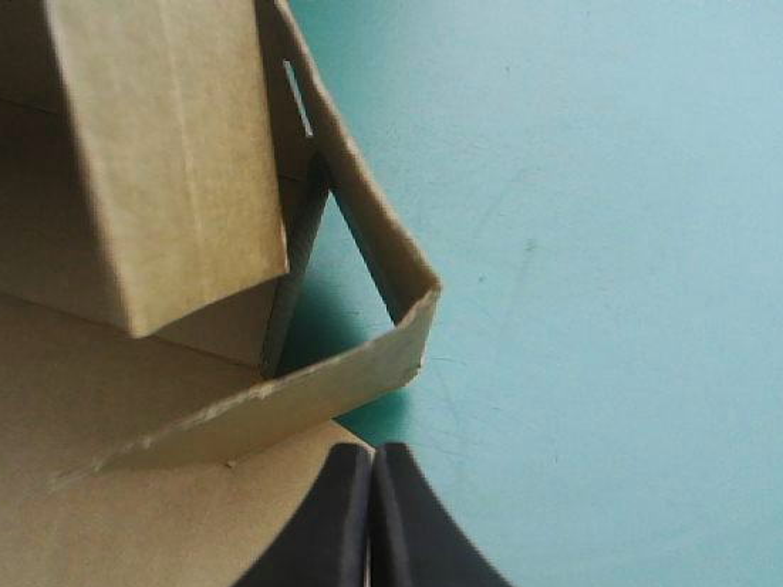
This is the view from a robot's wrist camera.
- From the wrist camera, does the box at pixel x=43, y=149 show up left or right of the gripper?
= left
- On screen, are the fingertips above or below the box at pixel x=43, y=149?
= below
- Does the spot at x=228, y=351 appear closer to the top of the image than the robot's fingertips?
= yes
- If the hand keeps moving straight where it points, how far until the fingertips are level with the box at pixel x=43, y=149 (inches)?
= 12.1
